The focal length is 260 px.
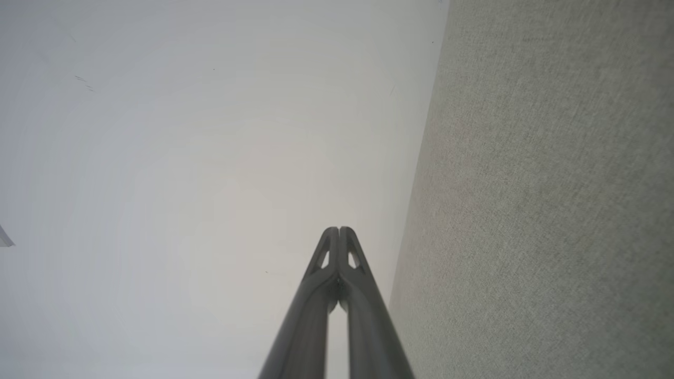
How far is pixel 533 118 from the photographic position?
0.160 m

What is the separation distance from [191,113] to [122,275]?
49.3 cm

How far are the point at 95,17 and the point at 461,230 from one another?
63.1 centimetres

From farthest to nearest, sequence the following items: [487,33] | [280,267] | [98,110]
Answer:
[280,267], [98,110], [487,33]

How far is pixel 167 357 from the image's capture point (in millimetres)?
831

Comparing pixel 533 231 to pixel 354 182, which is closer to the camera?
pixel 533 231

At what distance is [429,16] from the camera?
0.470 metres

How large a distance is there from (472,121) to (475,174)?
49 mm

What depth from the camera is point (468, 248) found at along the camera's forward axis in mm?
235

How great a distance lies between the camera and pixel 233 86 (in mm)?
497

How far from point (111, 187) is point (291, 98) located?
1.451 ft

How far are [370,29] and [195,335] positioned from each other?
94.9 cm

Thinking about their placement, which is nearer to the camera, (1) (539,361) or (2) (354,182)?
(1) (539,361)

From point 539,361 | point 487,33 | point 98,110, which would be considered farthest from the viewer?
point 98,110

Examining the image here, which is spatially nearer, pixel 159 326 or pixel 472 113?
pixel 472 113

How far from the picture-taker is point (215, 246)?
25.72 inches

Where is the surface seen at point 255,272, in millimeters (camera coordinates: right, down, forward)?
(-217, 227, 702)

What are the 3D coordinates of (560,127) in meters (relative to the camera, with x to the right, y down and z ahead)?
(0.124, -0.034, 0.140)

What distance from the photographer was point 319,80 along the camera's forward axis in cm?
50.9

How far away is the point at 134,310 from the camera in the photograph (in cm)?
72.7

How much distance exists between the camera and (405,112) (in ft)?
1.793

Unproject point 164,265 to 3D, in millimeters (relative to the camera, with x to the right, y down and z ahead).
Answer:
(-440, 197, 664)
